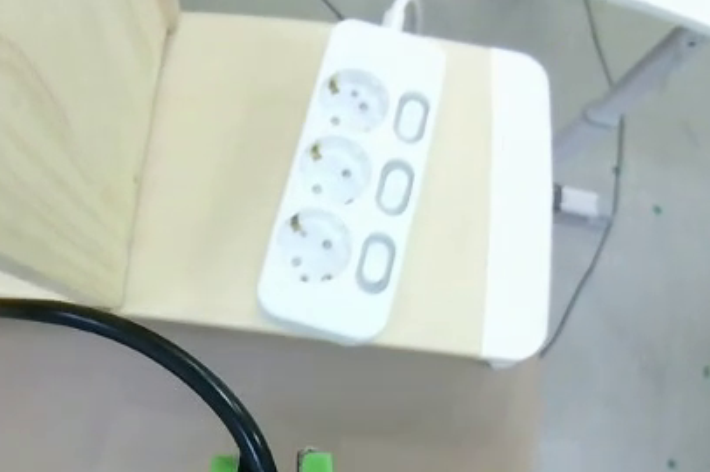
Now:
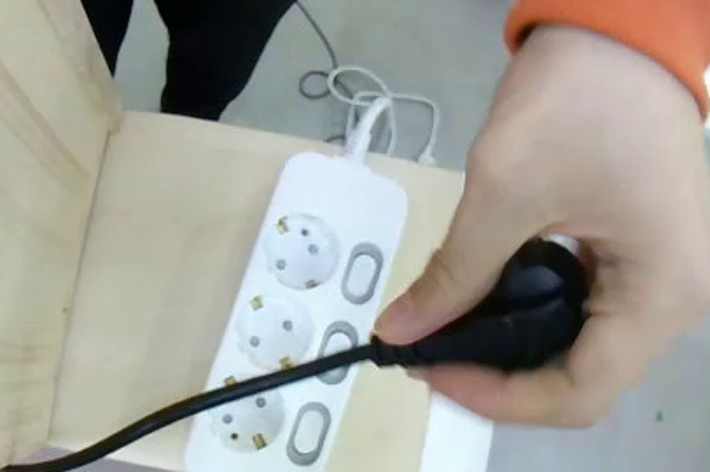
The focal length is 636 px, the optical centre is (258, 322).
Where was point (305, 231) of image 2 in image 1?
[354, 92]
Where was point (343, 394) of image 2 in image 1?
[405, 223]
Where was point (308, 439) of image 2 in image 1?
[376, 268]
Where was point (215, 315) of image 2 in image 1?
[278, 177]
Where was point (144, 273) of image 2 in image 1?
[208, 145]
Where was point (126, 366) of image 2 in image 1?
[195, 229]
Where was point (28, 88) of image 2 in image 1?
out of view
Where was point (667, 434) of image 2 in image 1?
out of view
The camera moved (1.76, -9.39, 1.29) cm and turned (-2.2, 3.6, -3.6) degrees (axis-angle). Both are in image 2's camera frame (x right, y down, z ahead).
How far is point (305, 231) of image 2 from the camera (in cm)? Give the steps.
Match in image 1: (354, 92)
Lens distortion: too large to triangulate
Depth ≈ 31.5 cm
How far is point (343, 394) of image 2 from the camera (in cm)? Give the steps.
Match in image 1: (405, 223)
Lens distortion: small
With the camera's turn undone = (405, 223) rotated by (2.2, -3.6, 3.6) degrees = (371, 207)
Shift in y = 207 - 394 = -187 px
Pixels from centre = 207 - 322 = -115 px
Depth = (focal length · move down - pixels from centre · move ahead) / shift = (636 · (-9.39) - (-115) · 1.29) / (-187) = (-5972.04 - (-148.35)) / (-187) = -5823.69 / (-187) = 31.1 cm
